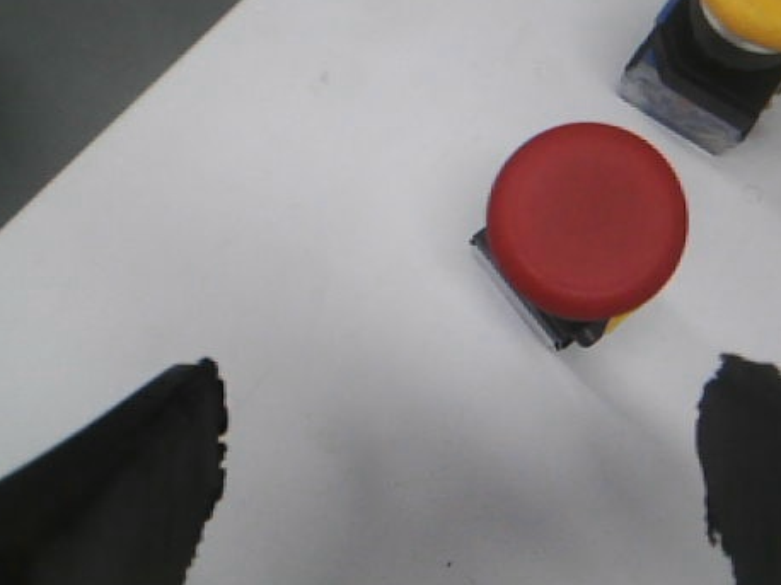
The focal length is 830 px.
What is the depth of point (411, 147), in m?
0.238
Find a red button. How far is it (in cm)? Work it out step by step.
Location: (587, 210)
Opposite edges: (517, 150), (657, 290)
Span in pixels = sqrt((657 - 517)^2 + (290 - 150)^2) = 198 px
Real span ≈ 3.7 cm
Depth = focal length * real span / span in pixels = 830 * 3.7 / 198 = 15.5 cm
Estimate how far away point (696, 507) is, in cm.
21.8
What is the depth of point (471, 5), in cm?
24.7
